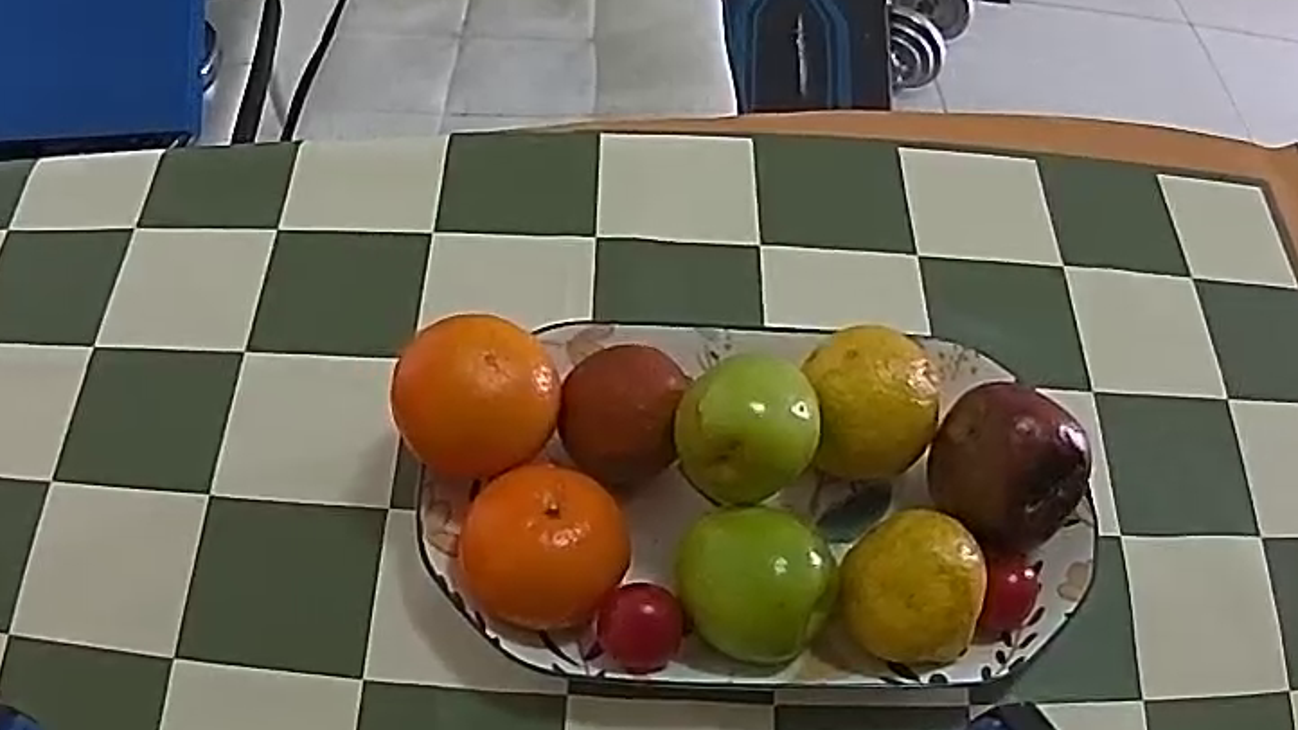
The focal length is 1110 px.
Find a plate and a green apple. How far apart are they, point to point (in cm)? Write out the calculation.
Plate: pixel (872, 680), depth ≈ 38.0 cm
Green apple: pixel (743, 428), depth ≈ 38.4 cm
Difference across the image ≈ 10.7 cm
Depth difference = 38.4 - 38.0 = 0.4 cm
Distance = √(difference across the image² + depth difference²) = √(10.7² + 0.4²) = 10.7 cm
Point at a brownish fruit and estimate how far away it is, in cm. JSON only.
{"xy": [1013, 454], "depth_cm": 38.1}
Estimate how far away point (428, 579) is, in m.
0.446
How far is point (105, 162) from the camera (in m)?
0.592
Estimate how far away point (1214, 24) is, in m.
1.718
